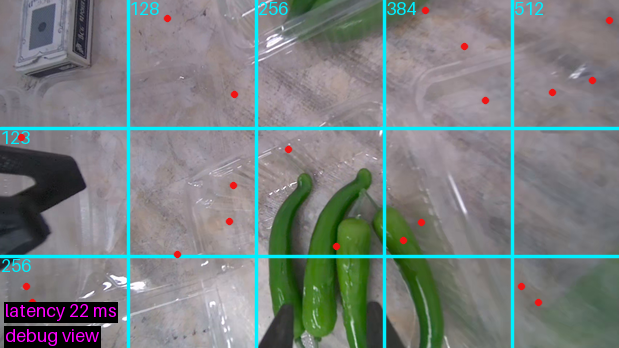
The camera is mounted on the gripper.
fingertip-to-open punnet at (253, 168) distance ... 13.2 centimeters
